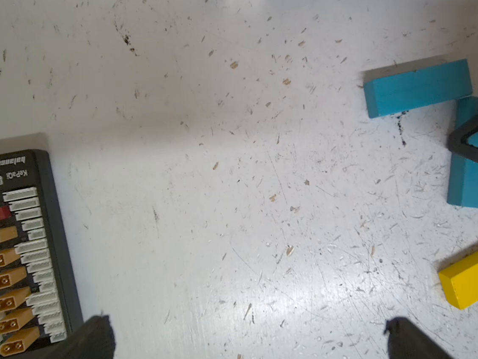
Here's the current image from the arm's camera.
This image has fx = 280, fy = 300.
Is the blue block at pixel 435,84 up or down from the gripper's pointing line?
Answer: Up.
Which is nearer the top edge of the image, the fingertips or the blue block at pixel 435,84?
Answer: The blue block at pixel 435,84.
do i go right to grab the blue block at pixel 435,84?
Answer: yep
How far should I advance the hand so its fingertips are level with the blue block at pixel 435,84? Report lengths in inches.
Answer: Roughly 7.2 inches.
